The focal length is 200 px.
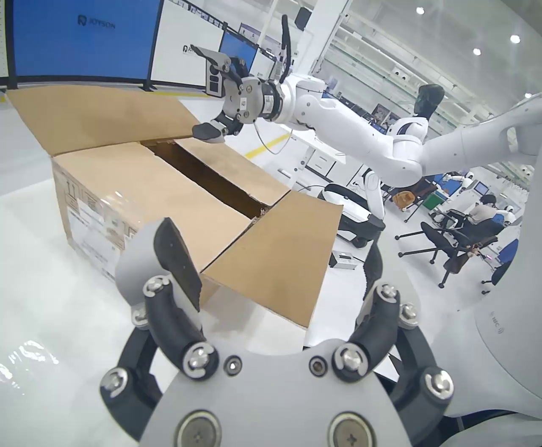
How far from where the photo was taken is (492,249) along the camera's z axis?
4.332 m

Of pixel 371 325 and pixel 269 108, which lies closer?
pixel 371 325

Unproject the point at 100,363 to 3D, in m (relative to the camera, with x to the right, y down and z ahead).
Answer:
(-0.220, 0.174, 0.234)

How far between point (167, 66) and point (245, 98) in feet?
11.029

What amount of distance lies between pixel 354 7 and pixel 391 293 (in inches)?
279.78

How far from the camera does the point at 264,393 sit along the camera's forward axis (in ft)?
0.171

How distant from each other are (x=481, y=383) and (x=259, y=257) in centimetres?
43.9

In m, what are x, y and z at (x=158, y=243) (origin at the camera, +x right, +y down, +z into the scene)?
(-0.054, 0.009, 0.092)

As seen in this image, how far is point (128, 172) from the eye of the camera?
0.841 feet

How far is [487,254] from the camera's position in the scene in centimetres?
425.1

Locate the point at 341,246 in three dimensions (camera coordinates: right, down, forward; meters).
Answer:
(0.631, 0.224, 1.984)

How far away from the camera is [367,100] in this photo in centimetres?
574.8

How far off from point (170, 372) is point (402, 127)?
1968mm

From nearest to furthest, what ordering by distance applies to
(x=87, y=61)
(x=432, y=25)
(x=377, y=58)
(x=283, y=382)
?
(x=283, y=382) → (x=87, y=61) → (x=432, y=25) → (x=377, y=58)

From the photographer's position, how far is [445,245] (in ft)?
7.582

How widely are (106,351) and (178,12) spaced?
11.574ft

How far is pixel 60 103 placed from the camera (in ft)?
0.833

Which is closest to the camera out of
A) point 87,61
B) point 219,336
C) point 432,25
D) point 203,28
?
point 219,336

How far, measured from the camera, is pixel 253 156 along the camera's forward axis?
8.586 feet

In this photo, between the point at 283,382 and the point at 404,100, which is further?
the point at 404,100

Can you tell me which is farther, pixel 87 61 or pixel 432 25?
pixel 432 25

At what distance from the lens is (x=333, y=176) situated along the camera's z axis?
324.2cm

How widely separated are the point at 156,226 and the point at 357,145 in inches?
17.91
